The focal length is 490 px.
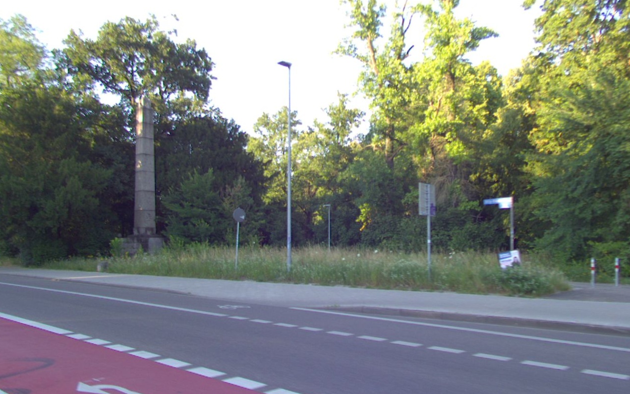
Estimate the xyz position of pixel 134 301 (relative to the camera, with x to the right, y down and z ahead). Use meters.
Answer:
(-5.32, 2.99, 14.39)

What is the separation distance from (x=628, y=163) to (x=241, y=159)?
2640 centimetres

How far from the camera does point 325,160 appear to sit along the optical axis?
195ft

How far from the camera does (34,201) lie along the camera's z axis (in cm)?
2986

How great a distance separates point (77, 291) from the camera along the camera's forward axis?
18.3m

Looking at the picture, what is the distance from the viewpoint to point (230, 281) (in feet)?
68.3

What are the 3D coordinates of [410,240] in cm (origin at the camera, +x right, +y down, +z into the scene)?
(631, 281, 3264)

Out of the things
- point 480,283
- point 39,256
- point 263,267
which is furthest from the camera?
point 39,256

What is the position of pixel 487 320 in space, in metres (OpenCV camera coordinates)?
(3.64, 2.53, 10.31)

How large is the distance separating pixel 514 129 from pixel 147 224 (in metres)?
35.5

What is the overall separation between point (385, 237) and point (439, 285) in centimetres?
2247

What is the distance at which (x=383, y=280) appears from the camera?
16586 mm

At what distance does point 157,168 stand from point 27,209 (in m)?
9.21

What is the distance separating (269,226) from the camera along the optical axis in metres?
39.1

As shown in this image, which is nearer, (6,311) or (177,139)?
(6,311)

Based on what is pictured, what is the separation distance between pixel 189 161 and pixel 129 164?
16.4 ft

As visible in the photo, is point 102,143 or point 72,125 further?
point 102,143

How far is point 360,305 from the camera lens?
12.2 meters

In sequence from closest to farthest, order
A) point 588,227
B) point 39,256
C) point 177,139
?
point 588,227
point 39,256
point 177,139

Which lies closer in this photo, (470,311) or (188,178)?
(470,311)

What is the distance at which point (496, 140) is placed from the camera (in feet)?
161

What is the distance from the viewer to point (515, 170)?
43.7 m

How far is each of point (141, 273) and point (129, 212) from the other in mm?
14048
